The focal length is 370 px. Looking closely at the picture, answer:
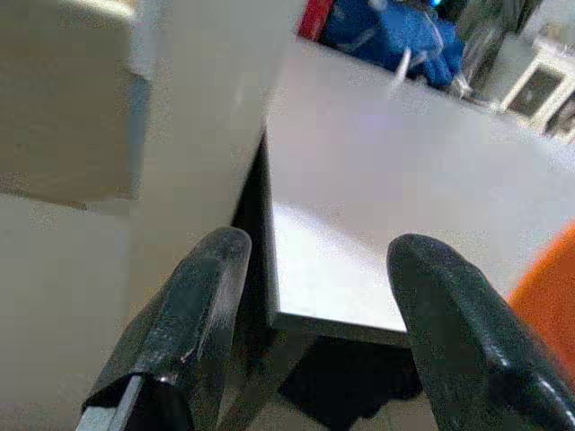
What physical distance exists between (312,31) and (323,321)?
2.411ft

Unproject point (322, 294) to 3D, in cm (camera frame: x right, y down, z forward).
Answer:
(1.9, 4.9, 22.2)

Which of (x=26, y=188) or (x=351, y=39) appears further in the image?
(x=351, y=39)

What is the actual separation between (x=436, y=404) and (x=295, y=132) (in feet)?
1.134

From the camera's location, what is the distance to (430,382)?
3.07 inches

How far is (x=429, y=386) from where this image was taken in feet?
0.259

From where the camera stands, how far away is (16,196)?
32.9 centimetres

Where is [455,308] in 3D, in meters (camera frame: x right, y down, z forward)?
(0.030, 0.017, 0.067)

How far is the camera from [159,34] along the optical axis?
256 millimetres

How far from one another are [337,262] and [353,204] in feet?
0.277

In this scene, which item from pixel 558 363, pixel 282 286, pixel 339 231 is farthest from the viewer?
pixel 339 231

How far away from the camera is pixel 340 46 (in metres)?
0.816

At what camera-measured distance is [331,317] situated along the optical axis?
0.686ft

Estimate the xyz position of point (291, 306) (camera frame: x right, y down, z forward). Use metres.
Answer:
(0.000, 0.052, 0.208)

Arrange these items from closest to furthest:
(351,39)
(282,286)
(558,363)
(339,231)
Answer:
1. (558,363)
2. (282,286)
3. (339,231)
4. (351,39)

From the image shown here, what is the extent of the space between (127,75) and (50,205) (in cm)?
15.8

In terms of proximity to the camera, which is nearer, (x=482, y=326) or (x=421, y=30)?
(x=482, y=326)

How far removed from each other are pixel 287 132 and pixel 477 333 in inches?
13.64

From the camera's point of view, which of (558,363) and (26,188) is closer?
(558,363)

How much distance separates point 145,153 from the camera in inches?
12.38

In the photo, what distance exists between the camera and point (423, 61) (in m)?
0.881

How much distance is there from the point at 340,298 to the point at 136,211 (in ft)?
0.760

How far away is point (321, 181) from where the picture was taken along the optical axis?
0.333 meters
